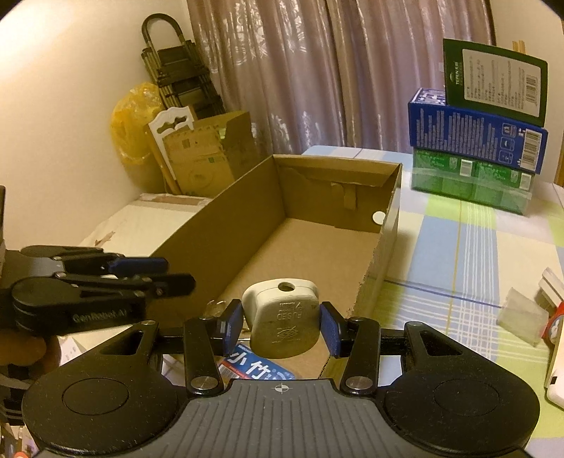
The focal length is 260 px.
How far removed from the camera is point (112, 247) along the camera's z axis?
112.1cm

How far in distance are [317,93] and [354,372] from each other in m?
1.646

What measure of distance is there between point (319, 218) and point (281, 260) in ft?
0.349

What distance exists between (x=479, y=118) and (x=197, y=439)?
51.9cm

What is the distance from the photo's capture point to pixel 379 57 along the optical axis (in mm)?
1077

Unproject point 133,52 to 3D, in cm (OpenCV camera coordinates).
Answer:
(-94.9, -122.6, 115.8)

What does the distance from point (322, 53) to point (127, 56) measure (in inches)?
47.79

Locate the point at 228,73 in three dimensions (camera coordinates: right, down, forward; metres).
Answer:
(-0.370, -1.199, 1.556)

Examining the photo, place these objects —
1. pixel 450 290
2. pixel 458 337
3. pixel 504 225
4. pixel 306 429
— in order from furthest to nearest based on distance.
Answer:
pixel 504 225, pixel 450 290, pixel 458 337, pixel 306 429

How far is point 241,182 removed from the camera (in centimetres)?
37.4

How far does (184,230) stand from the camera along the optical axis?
0.981 ft

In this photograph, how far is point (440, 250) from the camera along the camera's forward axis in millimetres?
360

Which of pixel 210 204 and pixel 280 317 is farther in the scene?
pixel 210 204

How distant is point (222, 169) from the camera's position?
45.91 inches

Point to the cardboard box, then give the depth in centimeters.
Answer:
(317, 254), 40.8 centimeters

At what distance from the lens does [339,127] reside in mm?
1461

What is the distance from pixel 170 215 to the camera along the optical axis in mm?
1220

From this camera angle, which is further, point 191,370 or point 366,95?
point 366,95
